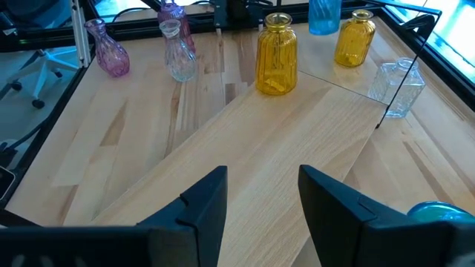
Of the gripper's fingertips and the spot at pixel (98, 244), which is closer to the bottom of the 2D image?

The spot at pixel (98, 244).

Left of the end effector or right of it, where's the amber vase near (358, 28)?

Right.

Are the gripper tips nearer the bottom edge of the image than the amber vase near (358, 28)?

Yes.

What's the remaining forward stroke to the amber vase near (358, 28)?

Around 38.6 cm.

